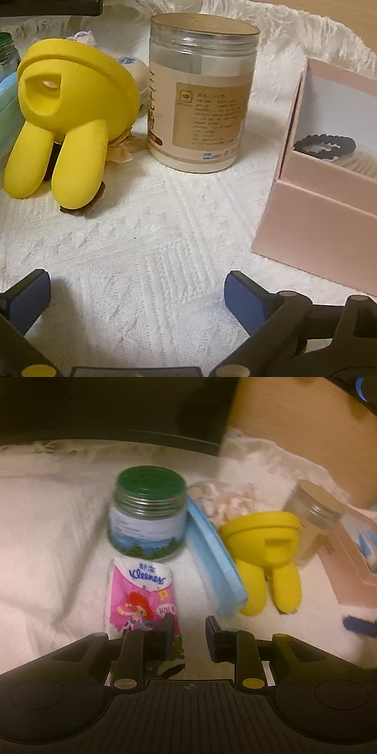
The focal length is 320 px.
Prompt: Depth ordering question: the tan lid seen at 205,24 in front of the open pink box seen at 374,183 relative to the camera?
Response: no

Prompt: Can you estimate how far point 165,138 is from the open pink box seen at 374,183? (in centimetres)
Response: 14.1 cm

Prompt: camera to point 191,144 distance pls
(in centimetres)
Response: 22.5 cm

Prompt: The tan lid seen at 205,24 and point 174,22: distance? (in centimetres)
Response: 2.0 cm

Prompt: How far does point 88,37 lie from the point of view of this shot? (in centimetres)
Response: 23.5 cm

